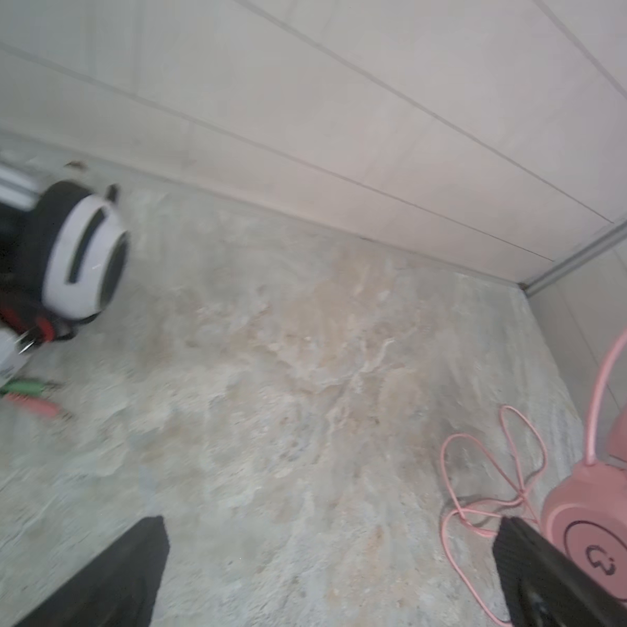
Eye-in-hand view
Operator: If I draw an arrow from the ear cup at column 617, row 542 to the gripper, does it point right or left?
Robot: Left
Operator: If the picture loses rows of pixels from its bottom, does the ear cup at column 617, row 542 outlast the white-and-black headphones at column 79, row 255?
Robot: No
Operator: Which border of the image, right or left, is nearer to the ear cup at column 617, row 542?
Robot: Right
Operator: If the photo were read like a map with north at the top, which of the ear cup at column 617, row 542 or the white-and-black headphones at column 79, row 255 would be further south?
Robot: The ear cup
